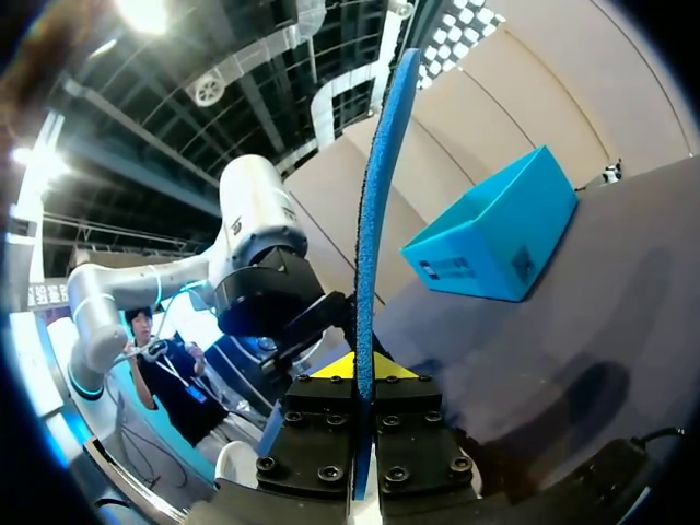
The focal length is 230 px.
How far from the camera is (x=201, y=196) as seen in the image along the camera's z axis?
4.21 metres

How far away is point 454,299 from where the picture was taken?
466mm

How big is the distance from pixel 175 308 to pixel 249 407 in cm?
127.8

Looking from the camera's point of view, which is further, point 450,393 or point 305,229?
point 305,229

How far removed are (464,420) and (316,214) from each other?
181.2 cm

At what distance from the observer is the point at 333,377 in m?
0.09

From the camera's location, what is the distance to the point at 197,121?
275.3cm

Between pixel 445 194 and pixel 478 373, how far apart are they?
1871 mm

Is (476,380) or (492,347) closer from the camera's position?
(476,380)

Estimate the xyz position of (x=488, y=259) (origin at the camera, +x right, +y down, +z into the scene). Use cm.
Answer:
(17.4, -1.3, 29.4)

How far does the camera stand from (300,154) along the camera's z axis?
18.495 feet

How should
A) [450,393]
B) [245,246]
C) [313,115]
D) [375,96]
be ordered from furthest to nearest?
[375,96], [313,115], [450,393], [245,246]

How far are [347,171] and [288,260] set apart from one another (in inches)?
68.65

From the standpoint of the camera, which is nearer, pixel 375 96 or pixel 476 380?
pixel 476 380

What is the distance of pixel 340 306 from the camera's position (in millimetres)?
185

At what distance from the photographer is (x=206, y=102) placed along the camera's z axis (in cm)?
238.9

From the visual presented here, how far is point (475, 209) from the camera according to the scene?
2.149 feet

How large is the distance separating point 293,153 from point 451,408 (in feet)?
21.60

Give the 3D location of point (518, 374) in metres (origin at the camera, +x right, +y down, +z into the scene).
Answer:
(0.163, 0.112, 0.186)

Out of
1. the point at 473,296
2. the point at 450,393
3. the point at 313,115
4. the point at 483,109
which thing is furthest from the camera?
the point at 313,115

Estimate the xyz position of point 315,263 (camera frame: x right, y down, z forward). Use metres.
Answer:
(-0.411, -0.052, 1.877)

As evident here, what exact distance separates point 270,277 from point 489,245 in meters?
0.26

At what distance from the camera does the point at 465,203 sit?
2.146ft
